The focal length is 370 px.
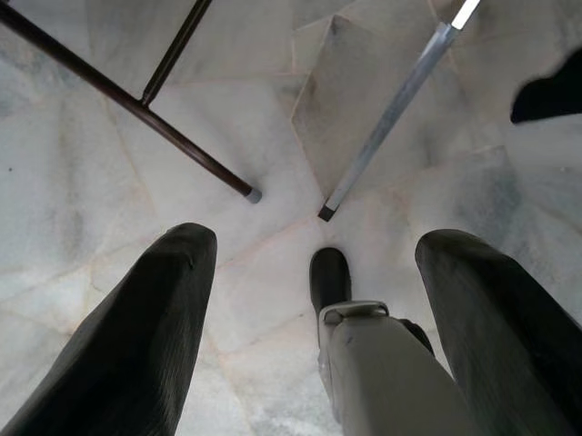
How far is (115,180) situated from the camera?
66.2 centimetres

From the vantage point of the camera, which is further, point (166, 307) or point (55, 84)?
point (55, 84)

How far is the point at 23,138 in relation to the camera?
664mm

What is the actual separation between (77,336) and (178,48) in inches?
21.23

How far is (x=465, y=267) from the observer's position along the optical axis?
0.079 m

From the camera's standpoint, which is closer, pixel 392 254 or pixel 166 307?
pixel 166 307

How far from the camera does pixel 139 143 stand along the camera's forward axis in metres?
0.659

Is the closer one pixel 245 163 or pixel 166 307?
pixel 166 307

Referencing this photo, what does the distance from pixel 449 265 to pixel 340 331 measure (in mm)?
199

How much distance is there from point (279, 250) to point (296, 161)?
0.528 feet

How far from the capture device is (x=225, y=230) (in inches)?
25.75

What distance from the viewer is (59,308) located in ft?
2.176

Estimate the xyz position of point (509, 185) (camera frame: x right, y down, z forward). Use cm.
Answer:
(38.4, -5.7, 64.5)

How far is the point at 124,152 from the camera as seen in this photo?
0.660 metres

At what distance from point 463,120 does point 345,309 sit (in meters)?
0.465

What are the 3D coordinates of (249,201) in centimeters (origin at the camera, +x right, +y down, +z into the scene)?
(-7.7, -3.0, 65.2)

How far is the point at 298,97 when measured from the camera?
0.651 m

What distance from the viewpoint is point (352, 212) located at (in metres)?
0.649

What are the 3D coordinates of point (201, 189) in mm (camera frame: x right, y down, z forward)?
(-164, -51, 655)

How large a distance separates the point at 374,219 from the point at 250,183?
0.748ft

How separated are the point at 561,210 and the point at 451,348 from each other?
0.711 metres
